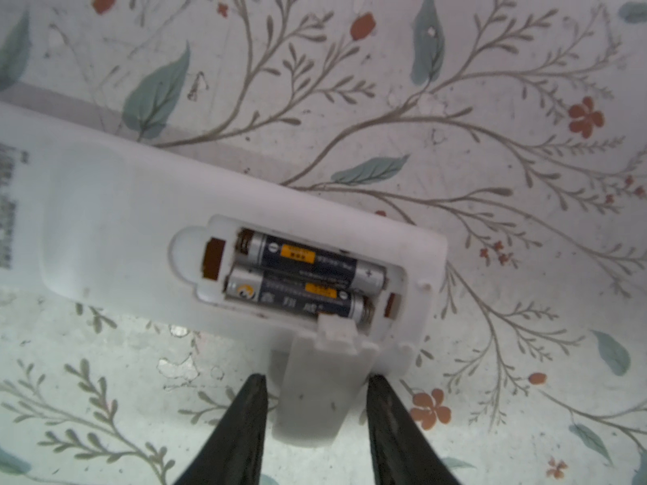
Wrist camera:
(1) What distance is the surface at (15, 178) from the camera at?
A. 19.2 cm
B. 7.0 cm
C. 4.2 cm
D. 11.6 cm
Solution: B
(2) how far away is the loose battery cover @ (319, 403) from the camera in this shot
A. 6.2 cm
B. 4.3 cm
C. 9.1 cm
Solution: C
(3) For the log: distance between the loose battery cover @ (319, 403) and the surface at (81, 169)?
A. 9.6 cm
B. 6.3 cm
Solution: A
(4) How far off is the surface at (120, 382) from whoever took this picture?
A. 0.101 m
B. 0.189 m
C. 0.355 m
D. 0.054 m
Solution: A
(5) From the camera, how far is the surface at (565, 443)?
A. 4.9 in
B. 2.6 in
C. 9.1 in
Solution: A
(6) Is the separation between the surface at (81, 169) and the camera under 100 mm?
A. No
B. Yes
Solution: B
